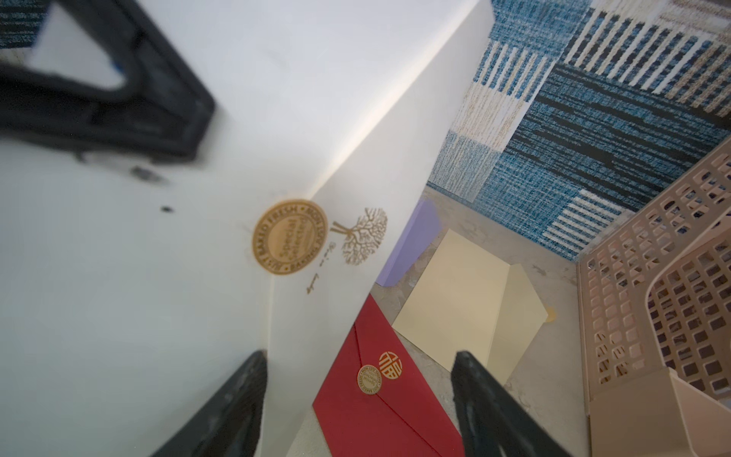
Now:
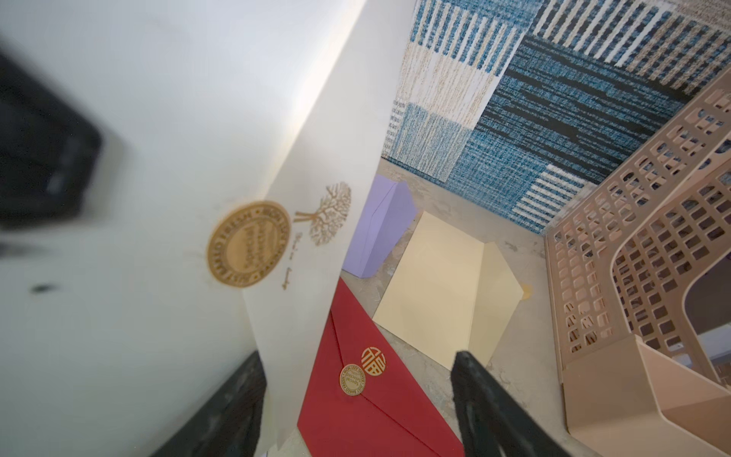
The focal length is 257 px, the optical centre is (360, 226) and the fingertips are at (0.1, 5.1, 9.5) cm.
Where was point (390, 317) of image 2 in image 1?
[409, 326]
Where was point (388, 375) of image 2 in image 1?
[404, 380]
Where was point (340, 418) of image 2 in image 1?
[355, 413]
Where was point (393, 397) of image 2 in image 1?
[407, 401]
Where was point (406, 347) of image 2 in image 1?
[423, 356]
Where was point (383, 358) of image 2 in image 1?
[400, 363]
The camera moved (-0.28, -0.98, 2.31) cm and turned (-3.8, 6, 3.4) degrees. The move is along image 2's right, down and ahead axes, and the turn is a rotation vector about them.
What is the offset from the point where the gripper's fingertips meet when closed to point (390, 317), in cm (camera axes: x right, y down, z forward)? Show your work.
Same point in image 1: (409, 326)
Lens distortion: small
Without the rotation = (409, 326) rotated by (3.8, -6, -3.4) degrees = (386, 303)
Disparity in y = 303 − 317 = -14 px
Pixels from centre = 303 − 226 = 77 px
Depth = (focal length × move down − pixels from centre × move ahead) / disparity = (257 × (-0.98) − 77 × 2.31) / (-14) = (-251.86 − 177.87) / (-14) = -429.73 / (-14) = 30.7 cm
Right of the camera ≈ 3.5 cm
Down from the camera ≈ 10.1 cm
From the fingertips = (right, down, depth) − fingertips = (3.5, 10.1, 30.7) − (0.1, 5.1, 9.5) = (3.4, 5.0, 21.2) cm
Between the fingers? no
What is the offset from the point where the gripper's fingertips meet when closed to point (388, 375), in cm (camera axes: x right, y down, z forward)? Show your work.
Same point in image 1: (404, 380)
Lens distortion: small
Without the rotation = (404, 380) rotated by (3.8, -6, -3.4) degrees = (384, 354)
Disparity in y = 354 − 375 = -21 px
Pixels from centre = 354 − 226 = 128 px
Depth = (focal length × move down − pixels from centre × move ahead) / disparity = (257 × (-0.98) − 128 × 2.31) / (-21) = (-251.86 − 295.68) / (-21) = -547.54 / (-21) = 26.1 cm
Right of the camera ≈ 2.8 cm
Down from the camera ≈ 14.1 cm
From the fingertips = (right, down, depth) − fingertips = (2.8, 14.1, 26.1) − (0.1, 5.1, 9.5) = (2.7, 9.0, 16.6) cm
Between the fingers? no
